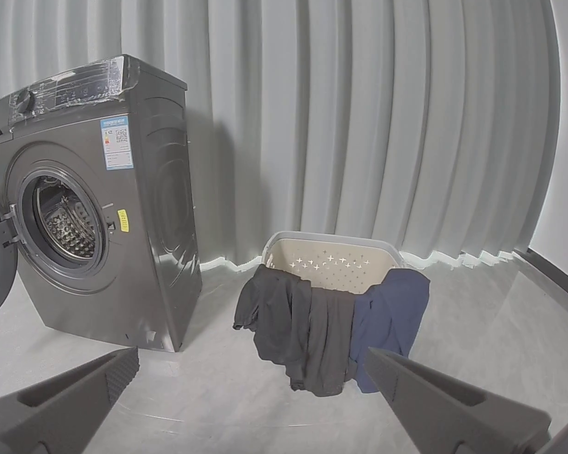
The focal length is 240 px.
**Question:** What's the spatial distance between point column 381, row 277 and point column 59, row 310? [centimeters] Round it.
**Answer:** Approximately 109 centimeters.

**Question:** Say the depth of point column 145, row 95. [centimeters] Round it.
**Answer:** Approximately 44 centimeters.

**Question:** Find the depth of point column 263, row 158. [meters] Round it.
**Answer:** Approximately 1.07 meters.

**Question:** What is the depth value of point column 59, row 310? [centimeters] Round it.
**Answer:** Approximately 58 centimeters.

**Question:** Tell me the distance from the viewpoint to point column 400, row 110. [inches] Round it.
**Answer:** Approximately 40 inches.

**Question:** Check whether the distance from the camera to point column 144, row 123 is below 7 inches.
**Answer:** No.

